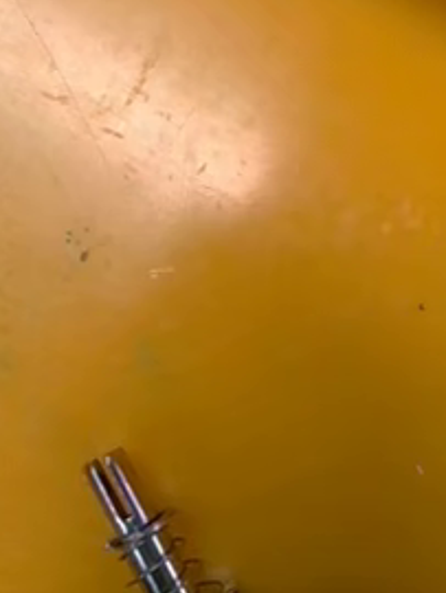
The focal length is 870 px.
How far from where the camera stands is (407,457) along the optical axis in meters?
0.107

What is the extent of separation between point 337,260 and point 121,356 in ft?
0.097

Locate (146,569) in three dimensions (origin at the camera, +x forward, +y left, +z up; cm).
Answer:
(10.0, 0.9, -3.2)

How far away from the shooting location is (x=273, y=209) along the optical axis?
0.109 meters

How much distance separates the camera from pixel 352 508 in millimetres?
107

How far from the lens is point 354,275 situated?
0.109 metres

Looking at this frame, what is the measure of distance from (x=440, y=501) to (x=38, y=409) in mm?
51

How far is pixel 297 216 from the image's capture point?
0.109 m

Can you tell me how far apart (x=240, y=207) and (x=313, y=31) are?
25 mm

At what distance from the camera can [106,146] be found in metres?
0.109

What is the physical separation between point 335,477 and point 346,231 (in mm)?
31

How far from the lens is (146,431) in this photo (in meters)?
0.107

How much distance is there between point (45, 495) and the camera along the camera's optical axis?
0.350ft

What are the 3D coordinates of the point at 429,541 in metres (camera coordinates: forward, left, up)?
(0.107, -0.026, -0.031)

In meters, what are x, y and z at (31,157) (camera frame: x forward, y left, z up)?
(0.109, 0.024, 0.017)

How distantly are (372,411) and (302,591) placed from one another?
0.024 metres

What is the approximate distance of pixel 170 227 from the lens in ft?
0.356

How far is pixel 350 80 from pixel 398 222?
0.019 meters
